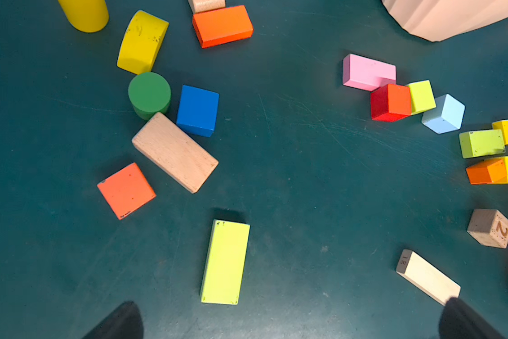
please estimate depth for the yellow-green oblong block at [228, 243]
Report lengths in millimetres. Around 247 millimetres.
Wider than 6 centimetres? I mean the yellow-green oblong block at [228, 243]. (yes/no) no
